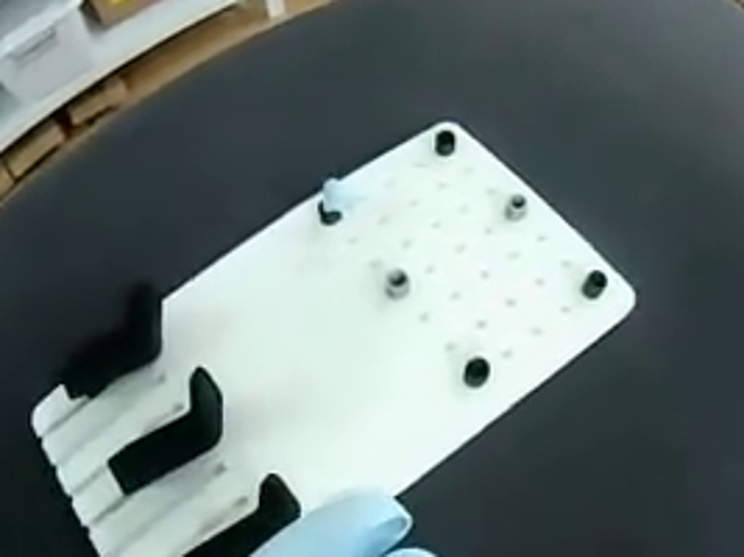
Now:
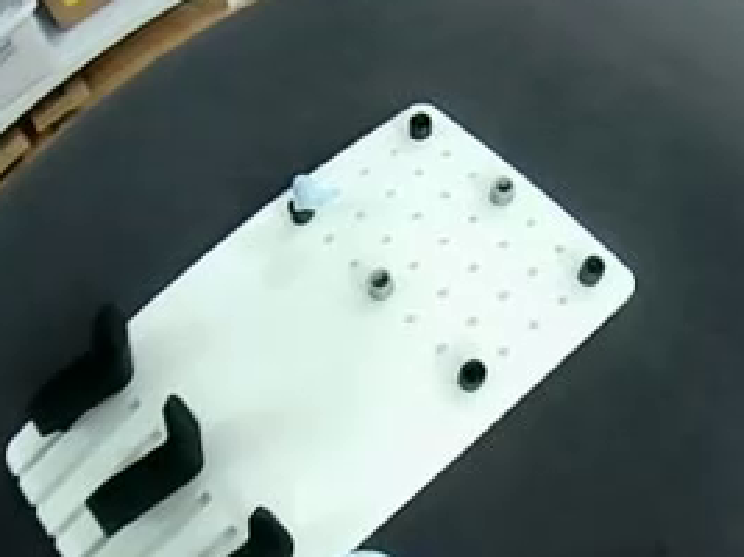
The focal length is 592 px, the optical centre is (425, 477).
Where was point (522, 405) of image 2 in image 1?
[522, 404]
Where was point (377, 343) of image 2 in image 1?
[391, 338]
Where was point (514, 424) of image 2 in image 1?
[514, 422]
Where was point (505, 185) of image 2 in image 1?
[520, 201]
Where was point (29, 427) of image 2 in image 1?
[58, 391]
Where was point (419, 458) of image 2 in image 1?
[422, 445]
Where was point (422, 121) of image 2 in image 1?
[446, 138]
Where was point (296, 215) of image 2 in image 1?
[325, 216]
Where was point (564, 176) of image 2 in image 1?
[575, 197]
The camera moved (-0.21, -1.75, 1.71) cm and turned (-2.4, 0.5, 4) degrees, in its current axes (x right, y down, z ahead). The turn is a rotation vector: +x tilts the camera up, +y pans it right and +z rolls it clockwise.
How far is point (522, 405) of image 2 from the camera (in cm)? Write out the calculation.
In image 1: (522, 404)
Lens distortion: small
With the camera's turn undone = (522, 404) rotated by (2.4, -0.5, -4) degrees = (511, 372)
Parallax in y = 372 - 405 = -33 px
Pixels from centre = 372 - 477 = -105 px
Depth = (focal length · move down - pixels from centre · move ahead) / parallax = (592 · (-1.75) - (-105) · 1.71) / (-33) = (-1036 - (-179.55)) / (-33) = -856.45 / (-33) = 26.0 cm
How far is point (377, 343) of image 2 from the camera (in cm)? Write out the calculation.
In image 1: (391, 338)
Lens distortion: small
With the camera's turn undone = (391, 338) rotated by (2.4, -0.5, -4) degrees = (375, 314)
Parallax in y = 314 - 343 = -29 px
Pixels from centre = 314 - 477 = -163 px
Depth = (focal length · move down - pixels from centre · move ahead) / parallax = (592 · (-1.75) - (-163) · 1.71) / (-29) = (-1036 - (-278.73)) / (-29) = -757.27 / (-29) = 26.1 cm
